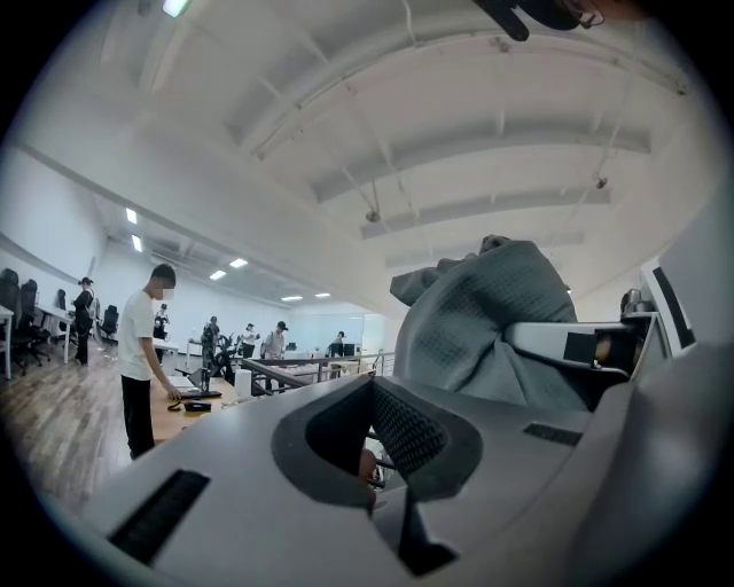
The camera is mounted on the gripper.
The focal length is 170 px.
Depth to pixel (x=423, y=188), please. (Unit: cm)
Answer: 257.0 cm
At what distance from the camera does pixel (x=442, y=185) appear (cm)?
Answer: 246.0 cm
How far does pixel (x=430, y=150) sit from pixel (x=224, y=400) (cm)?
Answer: 335.1 cm
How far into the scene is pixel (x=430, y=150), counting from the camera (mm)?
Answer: 1773 mm
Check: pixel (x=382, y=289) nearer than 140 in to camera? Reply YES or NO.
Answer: NO
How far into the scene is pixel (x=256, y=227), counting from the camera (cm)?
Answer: 175.5 cm
